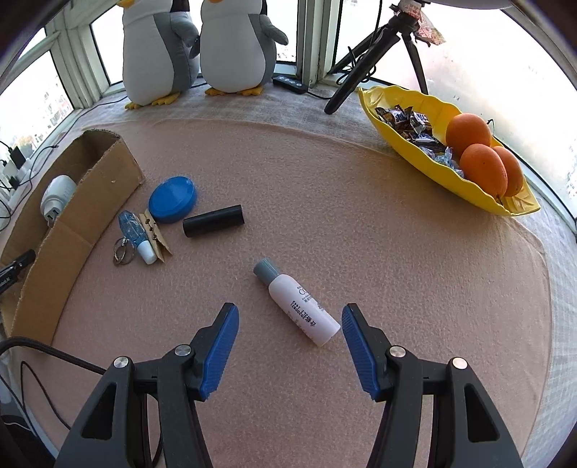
What is the distance between the camera and the point at (305, 257)? 6.8 in
What's the range from the camera to the point at (361, 293)? 6.4 in
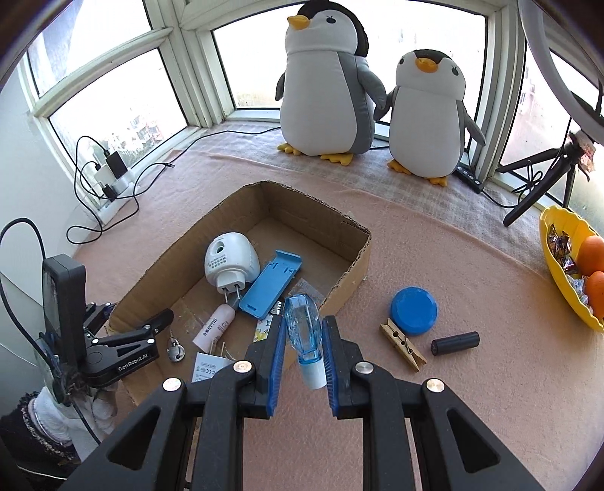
What is the distance between the camera and the point at (327, 241)? 10.3 in
What's the range from the camera to the point at (380, 233)? 10.9 in
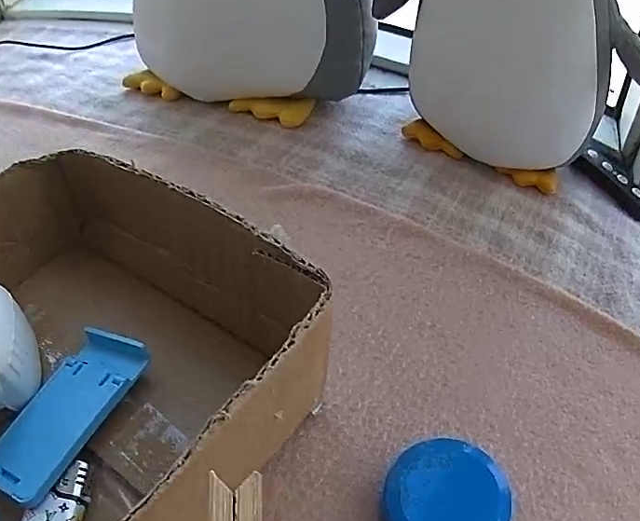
What is the distance between the camera and the point at (10, 433)? 7.6 in
What's the range from the camera to the point at (119, 206)? 9.9 in
